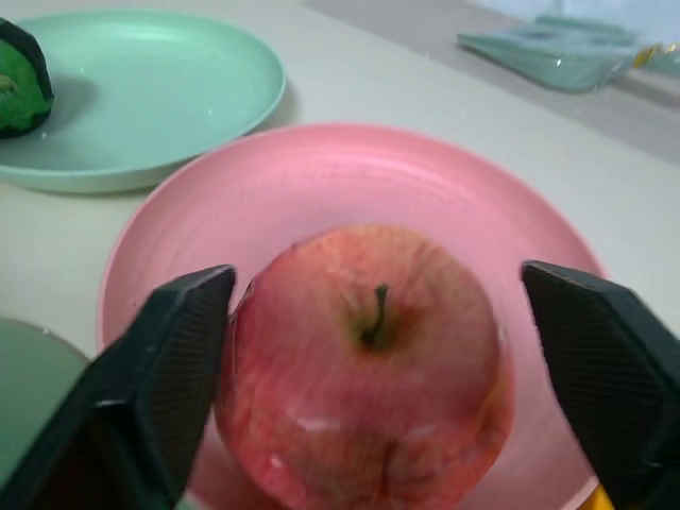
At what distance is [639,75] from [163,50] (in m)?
0.428

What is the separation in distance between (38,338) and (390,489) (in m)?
0.136

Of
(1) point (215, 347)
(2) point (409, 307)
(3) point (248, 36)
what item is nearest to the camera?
(1) point (215, 347)

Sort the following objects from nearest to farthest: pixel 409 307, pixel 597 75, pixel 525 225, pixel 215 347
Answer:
pixel 215 347 < pixel 409 307 < pixel 525 225 < pixel 597 75

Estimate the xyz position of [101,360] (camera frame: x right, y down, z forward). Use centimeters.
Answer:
(-3.5, 1.6, 6.2)

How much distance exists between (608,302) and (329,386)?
5.4 centimetres

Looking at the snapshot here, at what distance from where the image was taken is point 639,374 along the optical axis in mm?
62

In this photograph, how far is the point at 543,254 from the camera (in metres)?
0.193

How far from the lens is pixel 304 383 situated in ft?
0.288

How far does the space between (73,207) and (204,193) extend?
0.061 m

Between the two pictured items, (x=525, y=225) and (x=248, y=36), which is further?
(x=248, y=36)

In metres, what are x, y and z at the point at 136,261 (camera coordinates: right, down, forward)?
(-0.078, 0.003, 0.166)

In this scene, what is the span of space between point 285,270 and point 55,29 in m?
0.300

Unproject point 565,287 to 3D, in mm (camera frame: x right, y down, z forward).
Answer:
(45, 7, 82)

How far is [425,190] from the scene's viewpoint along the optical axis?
227 mm

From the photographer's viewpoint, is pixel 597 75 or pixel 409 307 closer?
pixel 409 307

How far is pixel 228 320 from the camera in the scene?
95 mm

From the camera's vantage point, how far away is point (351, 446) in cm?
8.3

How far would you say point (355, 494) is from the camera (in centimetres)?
8.2

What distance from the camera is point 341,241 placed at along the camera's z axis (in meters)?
0.112

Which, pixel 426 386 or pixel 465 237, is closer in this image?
pixel 426 386

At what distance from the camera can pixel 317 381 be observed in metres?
0.088

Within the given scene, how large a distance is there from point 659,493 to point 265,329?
74 millimetres
